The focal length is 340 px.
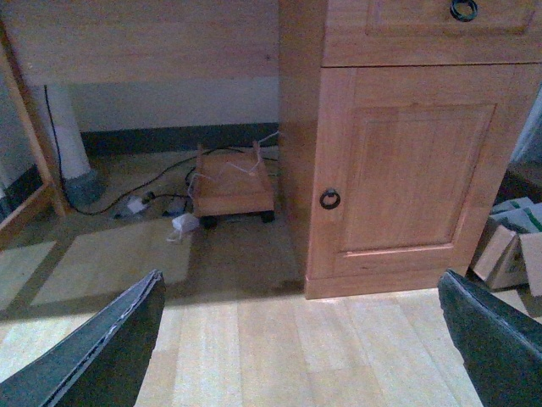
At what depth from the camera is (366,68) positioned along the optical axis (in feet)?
1.82

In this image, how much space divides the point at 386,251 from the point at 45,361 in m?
0.75

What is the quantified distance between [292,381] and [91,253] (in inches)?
28.05

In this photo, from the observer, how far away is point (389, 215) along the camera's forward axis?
71.6cm

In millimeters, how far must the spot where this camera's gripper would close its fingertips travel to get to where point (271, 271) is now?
836

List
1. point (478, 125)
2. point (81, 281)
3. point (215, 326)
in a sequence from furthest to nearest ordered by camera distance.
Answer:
point (81, 281)
point (215, 326)
point (478, 125)

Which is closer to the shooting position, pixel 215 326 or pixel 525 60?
pixel 525 60

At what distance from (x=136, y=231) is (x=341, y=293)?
2.260 feet

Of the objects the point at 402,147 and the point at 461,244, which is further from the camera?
the point at 461,244

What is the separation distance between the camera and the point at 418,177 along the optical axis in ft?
2.24

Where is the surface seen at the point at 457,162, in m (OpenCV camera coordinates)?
(0.375, -0.091, 0.672)

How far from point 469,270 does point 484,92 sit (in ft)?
1.49

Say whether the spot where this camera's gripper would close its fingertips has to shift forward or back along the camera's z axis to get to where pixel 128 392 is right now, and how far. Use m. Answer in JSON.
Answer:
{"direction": "back", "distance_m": 0.020}

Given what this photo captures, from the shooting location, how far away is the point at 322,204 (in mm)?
685

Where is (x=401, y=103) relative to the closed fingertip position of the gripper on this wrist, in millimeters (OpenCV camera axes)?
(225, -208, 496)

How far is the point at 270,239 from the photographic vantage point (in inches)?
41.27

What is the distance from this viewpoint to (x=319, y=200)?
0.68 metres

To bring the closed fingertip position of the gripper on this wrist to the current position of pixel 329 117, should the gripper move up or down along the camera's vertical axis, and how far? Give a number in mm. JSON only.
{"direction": "up", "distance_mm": 183}

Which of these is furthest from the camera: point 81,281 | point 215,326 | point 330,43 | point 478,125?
point 81,281

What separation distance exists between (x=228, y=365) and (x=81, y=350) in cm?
67.7

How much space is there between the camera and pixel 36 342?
2.376ft

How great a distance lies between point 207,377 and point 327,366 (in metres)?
0.24

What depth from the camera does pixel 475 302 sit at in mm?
83

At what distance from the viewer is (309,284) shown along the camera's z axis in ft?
2.56

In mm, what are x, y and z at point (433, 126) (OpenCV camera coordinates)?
(304, -151, 629)

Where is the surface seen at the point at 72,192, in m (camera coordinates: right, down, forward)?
(-0.733, -0.057, 1.235)
